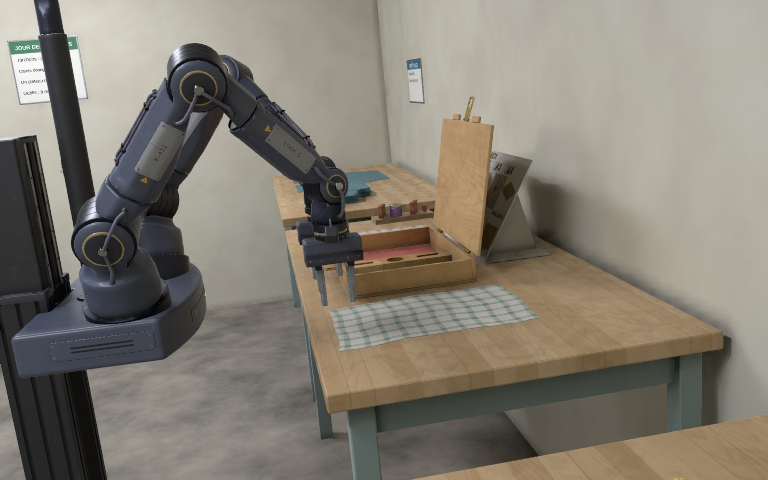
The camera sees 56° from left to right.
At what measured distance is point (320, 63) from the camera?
4.410 m

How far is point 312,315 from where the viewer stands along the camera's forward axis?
1663mm

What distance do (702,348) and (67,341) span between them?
45.64 inches

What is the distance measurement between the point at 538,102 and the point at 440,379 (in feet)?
3.719

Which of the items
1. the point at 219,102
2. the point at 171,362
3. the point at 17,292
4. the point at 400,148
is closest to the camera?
the point at 219,102

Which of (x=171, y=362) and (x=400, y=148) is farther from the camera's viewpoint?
(x=400, y=148)

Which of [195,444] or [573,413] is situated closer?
[573,413]

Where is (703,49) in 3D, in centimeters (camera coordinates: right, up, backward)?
(58.3, 34.7, -132.9)

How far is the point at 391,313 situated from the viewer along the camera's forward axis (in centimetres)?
162.1

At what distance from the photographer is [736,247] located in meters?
1.309

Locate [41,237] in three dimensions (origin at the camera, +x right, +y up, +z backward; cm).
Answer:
(-68.9, 0.5, -146.6)

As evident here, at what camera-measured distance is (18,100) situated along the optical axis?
163.54 inches

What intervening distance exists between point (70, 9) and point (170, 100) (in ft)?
11.245

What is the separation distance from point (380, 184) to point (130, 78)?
1.718 metres

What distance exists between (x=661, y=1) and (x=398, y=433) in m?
1.867

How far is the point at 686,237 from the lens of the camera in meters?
1.461

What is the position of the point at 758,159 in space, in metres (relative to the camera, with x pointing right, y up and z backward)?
(0.627, 0.135, -1.221)

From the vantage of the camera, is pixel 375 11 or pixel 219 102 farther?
pixel 375 11

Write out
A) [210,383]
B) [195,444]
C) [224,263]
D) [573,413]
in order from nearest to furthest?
1. [573,413]
2. [195,444]
3. [210,383]
4. [224,263]

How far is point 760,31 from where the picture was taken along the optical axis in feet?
3.862

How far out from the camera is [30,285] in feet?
4.765

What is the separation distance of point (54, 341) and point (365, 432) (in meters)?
0.585

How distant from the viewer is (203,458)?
2727 millimetres
